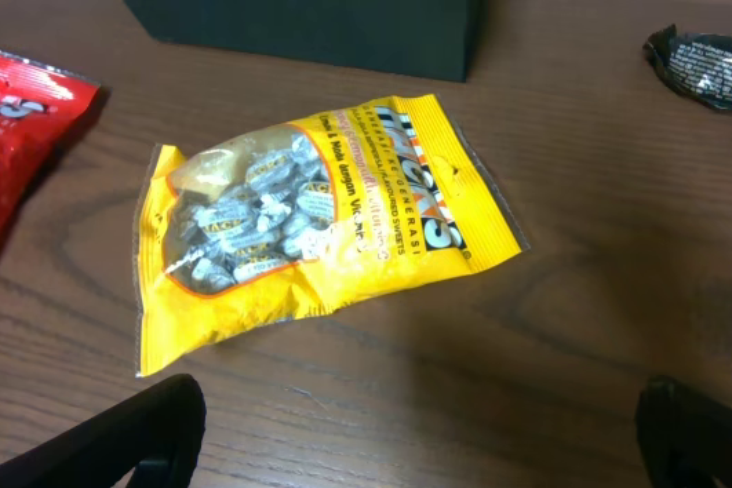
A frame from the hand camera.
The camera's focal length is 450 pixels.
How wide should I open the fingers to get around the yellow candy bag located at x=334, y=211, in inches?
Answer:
3.5 inches
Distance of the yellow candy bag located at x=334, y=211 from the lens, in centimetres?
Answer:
18.8 centimetres
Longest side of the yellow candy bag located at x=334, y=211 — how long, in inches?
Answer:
6.4 inches
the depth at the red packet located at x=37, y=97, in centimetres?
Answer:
24.6 centimetres
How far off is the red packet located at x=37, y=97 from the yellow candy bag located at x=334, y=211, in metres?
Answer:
0.197 metres
